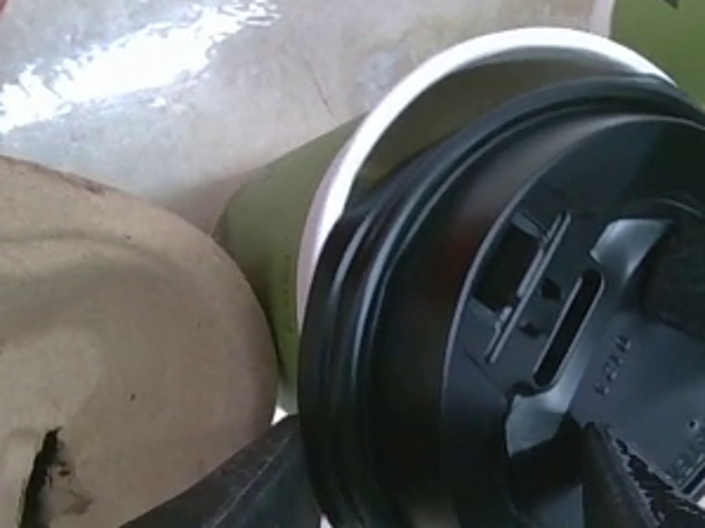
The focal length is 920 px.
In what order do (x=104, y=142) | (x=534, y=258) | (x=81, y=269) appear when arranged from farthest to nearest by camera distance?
(x=104, y=142)
(x=81, y=269)
(x=534, y=258)

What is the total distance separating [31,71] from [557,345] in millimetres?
142

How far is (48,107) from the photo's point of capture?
0.219m

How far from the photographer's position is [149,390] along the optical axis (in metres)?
0.165

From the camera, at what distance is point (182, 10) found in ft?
0.754

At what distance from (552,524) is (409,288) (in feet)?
0.150

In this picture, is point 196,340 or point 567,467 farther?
point 196,340

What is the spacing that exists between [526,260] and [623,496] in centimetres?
3.5

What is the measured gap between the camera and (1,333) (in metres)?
0.167

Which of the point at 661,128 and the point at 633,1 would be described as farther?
the point at 633,1

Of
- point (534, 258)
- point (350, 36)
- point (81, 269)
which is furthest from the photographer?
point (350, 36)

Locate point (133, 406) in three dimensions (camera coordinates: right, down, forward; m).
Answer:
(-0.037, 0.025, 0.168)

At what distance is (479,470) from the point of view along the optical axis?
0.128 metres

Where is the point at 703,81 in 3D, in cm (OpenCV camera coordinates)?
(9.2, -4.8, 23.2)

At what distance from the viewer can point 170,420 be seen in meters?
0.164

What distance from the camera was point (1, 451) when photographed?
178 millimetres

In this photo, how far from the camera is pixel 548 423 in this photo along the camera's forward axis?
13.3 cm

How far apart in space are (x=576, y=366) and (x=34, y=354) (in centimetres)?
9.6

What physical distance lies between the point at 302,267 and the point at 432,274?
2.4 centimetres

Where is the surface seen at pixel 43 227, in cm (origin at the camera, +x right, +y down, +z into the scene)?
(-4.4, -0.5, 14.2)

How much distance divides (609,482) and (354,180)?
2.29 inches

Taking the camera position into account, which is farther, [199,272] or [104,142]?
[104,142]

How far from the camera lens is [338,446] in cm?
13.3
